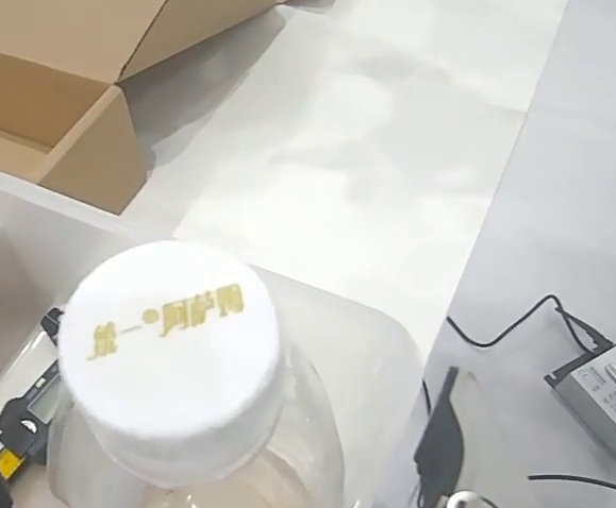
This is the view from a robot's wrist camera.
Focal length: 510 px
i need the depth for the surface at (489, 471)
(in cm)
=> 9.8 cm.
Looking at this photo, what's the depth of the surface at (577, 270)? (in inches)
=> 46.5 in.
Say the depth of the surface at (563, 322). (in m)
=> 1.104 m.
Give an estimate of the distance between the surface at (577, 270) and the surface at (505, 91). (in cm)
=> 90.9 cm.
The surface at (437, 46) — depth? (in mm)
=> 415 mm.
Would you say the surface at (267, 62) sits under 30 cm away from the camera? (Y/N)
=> N.
